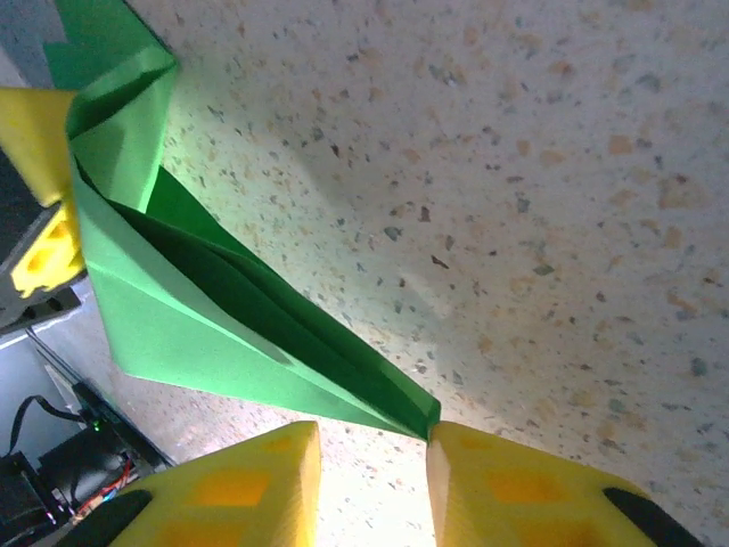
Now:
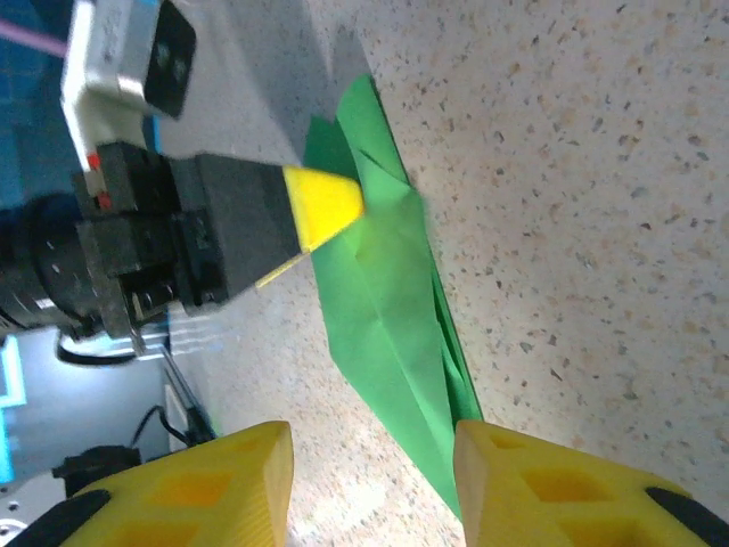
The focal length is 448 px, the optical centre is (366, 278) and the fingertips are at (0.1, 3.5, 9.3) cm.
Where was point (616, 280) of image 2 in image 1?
[496, 96]
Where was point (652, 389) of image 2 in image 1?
[571, 253]
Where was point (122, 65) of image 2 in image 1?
out of view
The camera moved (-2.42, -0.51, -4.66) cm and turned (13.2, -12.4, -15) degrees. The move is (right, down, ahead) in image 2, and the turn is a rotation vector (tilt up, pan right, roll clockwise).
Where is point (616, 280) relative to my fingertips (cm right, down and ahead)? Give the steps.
Match in image 1: (496, 96)
Lens distortion: small
With the camera's turn undone = (496, 96) rotated by (-13.2, 12.4, 15) degrees = (631, 248)
Parallax in y = 248 - 280 = -32 px
Pixels from centre = 248 - 278 = -30 px
Depth = (focal length * move down - pixels from centre * move ahead) / parallax = (448 * (-0.51) - (-30) * (-4.66)) / (-32) = (-228.48 - 139.8) / (-32) = -368.28 / (-32) = 11.5 cm
Right of the camera = (x - centre x) * depth / focal length = (616 - 366) * 11.5 / 448 = 6.4 cm
Down from the camera = (y - centre y) * depth / focal length = (280 - 278) * 11.5 / 448 = 0.1 cm
From the fingertips = (right, down, depth) - fingertips = (6.4, 0.1, 11.5) - (0.1, 3.5, 9.3) = (6.3, -3.4, 2.2) cm
Would closing now pinch that exact spot? no
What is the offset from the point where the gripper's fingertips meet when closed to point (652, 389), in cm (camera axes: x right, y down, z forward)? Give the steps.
Match in image 1: (571, 253)
Lens distortion: small
With the camera's turn undone = (571, 253) rotated by (-13.2, 12.4, 15) degrees = (696, 438)
Parallax in y = 438 - 389 = 49 px
Pixels from centre = 438 - 278 = 160 px
Depth = (focal length * move down - pixels from centre * move ahead) / parallax = (448 * (-0.51) - 160 * (-4.66)) / 49 = (-228.48 - (-745.6)) / 49 = 517.12 / 49 = 10.6 cm
Right of the camera: about 6.9 cm
Down from the camera: about 2.7 cm
From the fingertips = (right, down, depth) - fingertips = (6.9, 2.7, 10.6) - (0.1, 3.5, 9.3) = (6.8, -0.8, 1.3) cm
Would closing now pinch that exact spot? no
